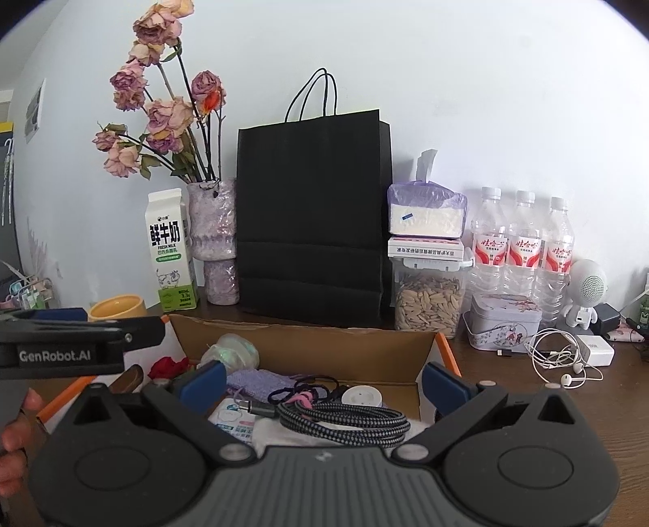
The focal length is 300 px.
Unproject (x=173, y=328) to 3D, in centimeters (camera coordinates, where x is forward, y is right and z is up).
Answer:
(35.0, -19.4, -4.6)

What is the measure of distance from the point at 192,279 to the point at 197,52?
0.56 m

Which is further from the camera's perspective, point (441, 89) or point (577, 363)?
point (441, 89)

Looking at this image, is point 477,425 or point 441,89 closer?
point 477,425

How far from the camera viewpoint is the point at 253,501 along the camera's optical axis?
1.61 inches

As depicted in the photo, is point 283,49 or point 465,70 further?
point 283,49

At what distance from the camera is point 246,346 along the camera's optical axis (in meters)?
0.32

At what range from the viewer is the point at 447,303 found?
15.72 inches

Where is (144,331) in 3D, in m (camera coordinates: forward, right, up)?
(0.150, -0.104, -0.022)

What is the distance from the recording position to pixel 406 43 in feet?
1.25

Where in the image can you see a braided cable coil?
[344, 419]

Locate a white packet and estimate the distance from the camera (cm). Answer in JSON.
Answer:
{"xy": [233, 421], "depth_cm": 21.3}

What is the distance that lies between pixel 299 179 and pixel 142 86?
33.3 cm

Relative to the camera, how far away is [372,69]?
42.2 cm

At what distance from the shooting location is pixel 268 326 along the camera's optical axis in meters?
0.33

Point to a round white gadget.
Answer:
(361,395)

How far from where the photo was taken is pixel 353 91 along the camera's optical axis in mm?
448

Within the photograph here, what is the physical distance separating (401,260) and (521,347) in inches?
8.60

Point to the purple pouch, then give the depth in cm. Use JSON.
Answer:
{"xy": [260, 383], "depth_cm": 26.5}

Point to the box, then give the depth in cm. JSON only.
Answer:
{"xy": [308, 344], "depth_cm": 32.2}

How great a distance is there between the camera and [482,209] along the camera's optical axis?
1.388ft

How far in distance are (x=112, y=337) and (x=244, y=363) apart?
0.19m

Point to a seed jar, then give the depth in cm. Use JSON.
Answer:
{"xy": [428, 302], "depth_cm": 40.8}
